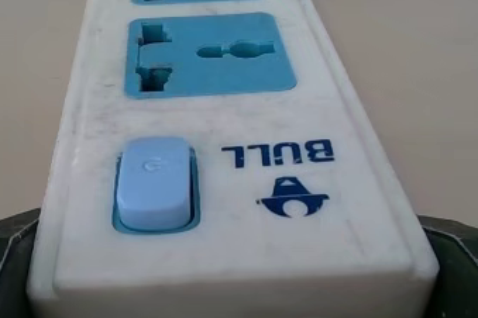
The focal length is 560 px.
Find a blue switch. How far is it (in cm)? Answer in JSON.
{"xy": [152, 196], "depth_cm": 7.9}
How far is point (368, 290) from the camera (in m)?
0.073
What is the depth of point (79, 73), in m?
0.110
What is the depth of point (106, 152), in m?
0.091
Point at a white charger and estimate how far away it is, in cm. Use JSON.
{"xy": [229, 234], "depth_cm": 7.7}
